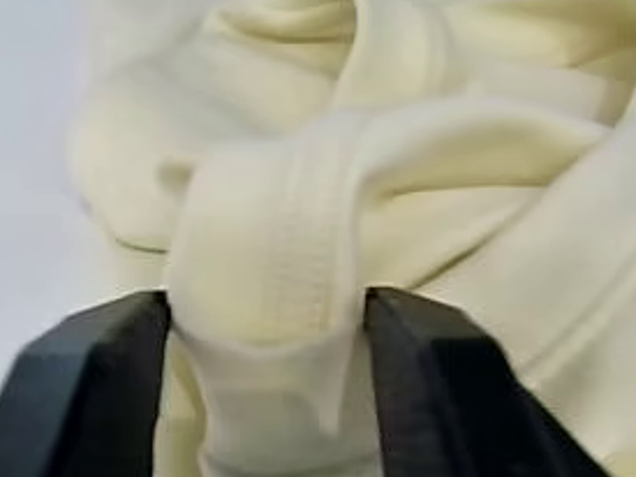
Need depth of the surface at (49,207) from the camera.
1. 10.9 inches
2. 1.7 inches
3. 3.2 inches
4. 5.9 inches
4
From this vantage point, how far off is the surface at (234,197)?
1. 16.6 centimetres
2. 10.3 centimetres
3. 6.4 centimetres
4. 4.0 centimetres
2
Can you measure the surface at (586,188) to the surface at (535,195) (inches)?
0.4 inches
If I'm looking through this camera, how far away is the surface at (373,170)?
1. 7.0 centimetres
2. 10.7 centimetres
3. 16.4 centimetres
2
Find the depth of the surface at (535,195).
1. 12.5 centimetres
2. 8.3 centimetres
1
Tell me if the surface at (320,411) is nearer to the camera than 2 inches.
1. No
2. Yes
1
